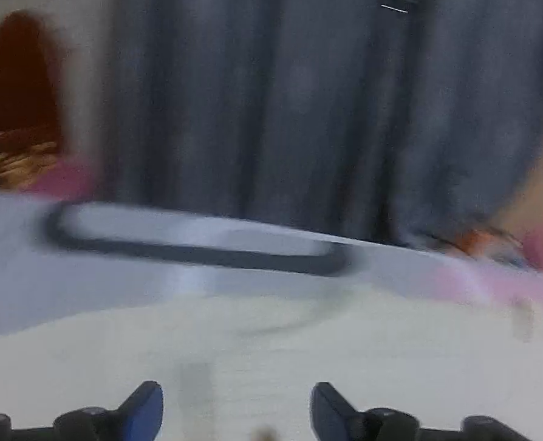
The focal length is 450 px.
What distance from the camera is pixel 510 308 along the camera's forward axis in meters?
0.318

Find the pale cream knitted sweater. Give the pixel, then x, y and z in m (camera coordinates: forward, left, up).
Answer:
(311, 359), at (0.229, -0.022, -0.073)

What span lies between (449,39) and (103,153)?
94.2 centimetres

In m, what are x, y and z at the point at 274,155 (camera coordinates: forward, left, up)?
(1.142, -0.008, 0.166)

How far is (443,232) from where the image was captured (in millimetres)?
1168

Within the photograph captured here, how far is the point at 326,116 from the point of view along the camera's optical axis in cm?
112.6

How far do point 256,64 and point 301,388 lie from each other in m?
0.942

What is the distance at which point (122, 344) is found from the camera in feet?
0.706

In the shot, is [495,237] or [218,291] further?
[495,237]

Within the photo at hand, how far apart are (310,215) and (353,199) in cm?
12.4

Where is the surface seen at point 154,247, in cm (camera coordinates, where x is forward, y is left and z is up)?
(30.8, 8.1, -1.8)

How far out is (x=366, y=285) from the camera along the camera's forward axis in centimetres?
30.8

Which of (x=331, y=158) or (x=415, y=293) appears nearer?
(x=415, y=293)

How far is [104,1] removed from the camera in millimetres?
1007

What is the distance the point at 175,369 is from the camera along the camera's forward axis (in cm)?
20.7

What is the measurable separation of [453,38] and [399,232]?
538 mm

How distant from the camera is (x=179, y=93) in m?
1.036

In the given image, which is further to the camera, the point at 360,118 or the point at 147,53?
the point at 360,118
